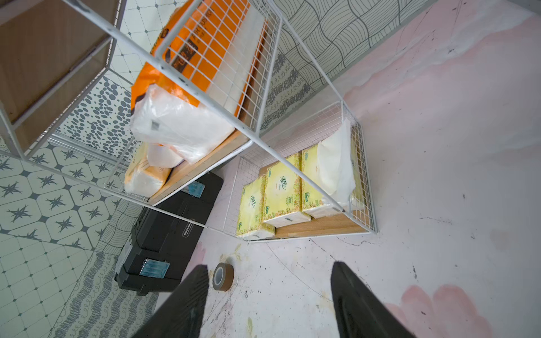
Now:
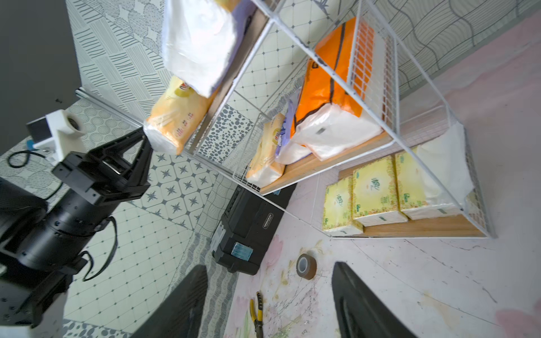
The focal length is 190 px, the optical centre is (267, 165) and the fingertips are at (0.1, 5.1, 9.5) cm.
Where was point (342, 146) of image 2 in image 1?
[204, 146]
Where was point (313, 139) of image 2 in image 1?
[158, 137]
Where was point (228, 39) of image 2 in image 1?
out of view
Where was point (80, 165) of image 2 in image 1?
out of view
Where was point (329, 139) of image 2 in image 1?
[178, 137]
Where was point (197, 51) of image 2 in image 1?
out of view
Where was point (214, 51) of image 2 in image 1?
out of view
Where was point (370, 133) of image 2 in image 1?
[225, 129]
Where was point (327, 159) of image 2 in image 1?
[196, 163]
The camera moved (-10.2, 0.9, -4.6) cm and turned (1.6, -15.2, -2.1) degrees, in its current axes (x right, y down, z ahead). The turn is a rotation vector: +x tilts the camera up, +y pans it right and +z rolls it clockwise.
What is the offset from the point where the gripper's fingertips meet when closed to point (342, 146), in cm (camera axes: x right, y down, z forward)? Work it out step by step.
Match in image 1: (204, 146)
Lens distortion: small
With the camera's turn undone = (204, 146) rotated by (-1.6, 15.2, 2.1) degrees = (257, 151)
Disparity in x = 257 - 342 = -85 px
Pixels from centre = 257 - 267 = -10 px
Depth = (focal length * move right - pixels from centre * move ahead) / disparity = (190 * (-10.2) - (-10) * (-4.6)) / (-85) = (-1938 - 46) / (-85) = -1984 / (-85) = 23.3 cm
Right of the camera ~ 9.3 cm
Down from the camera ~ -2.2 cm
Offset = (right, down, depth) - fingertips = (9.3, -2.2, 23.3) - (0.1, 5.1, 9.5) = (9.2, -7.3, 13.8) cm
Between the fingers? no
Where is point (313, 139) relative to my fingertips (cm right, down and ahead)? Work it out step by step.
Match in image 1: (158, 137)
Lens distortion: small
With the camera's turn undone = (158, 137) rotated by (-1.6, 15.2, 2.1) degrees = (218, 142)
Disparity in x = 218 - 313 = -95 px
Pixels from centre = 218 - 267 = -49 px
Depth = (focal length * move right - pixels from centre * move ahead) / disparity = (190 * (-10.2) - (-49) * (-4.6)) / (-95) = (-1938 - 225.4) / (-95) = -2163.4 / (-95) = 22.8 cm
Right of the camera ~ 5.5 cm
Down from the camera ~ -2.9 cm
Offset = (right, down, depth) - fingertips = (5.5, -2.9, 22.8) - (0.1, 5.1, 9.5) = (5.4, -8.0, 13.3) cm
Between the fingers? no
